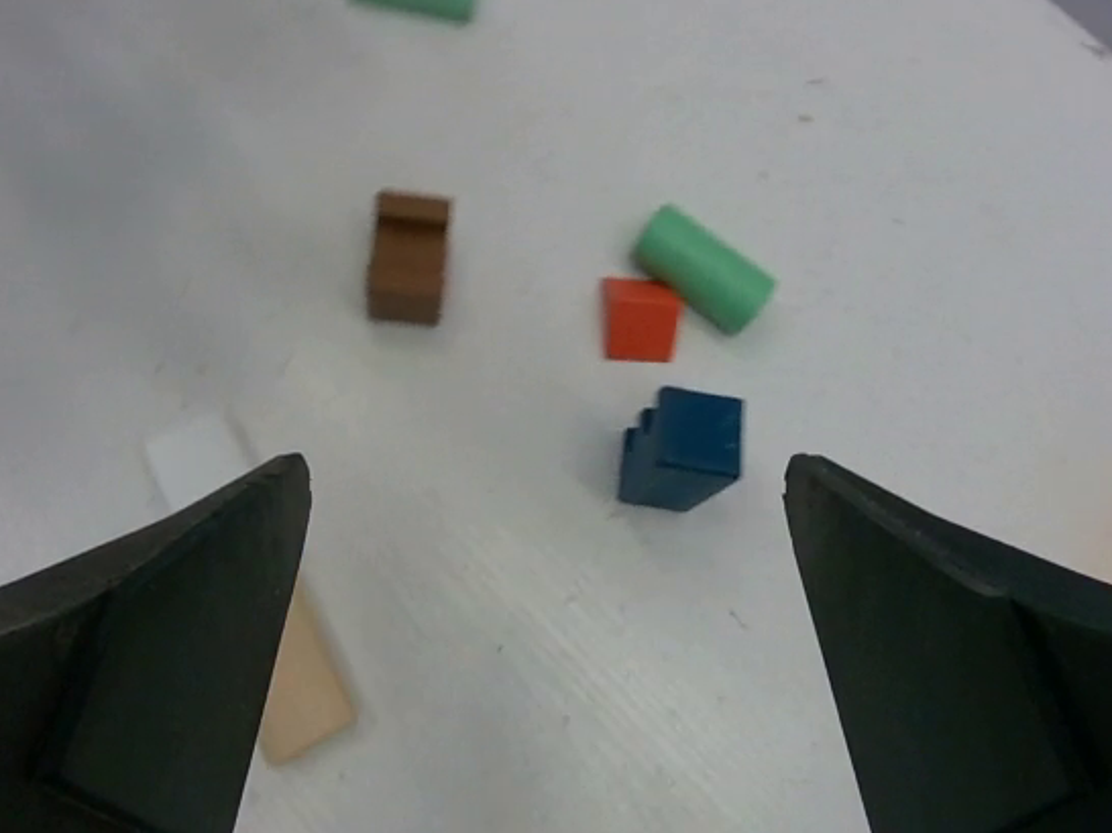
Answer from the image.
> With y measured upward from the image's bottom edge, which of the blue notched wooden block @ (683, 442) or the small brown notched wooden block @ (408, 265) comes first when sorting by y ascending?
the blue notched wooden block
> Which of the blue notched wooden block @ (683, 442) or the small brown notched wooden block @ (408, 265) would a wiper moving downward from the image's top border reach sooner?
the small brown notched wooden block
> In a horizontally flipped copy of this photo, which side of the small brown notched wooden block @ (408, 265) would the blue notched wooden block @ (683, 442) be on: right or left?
left
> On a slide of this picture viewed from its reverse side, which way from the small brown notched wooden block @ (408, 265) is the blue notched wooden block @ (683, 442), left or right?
left
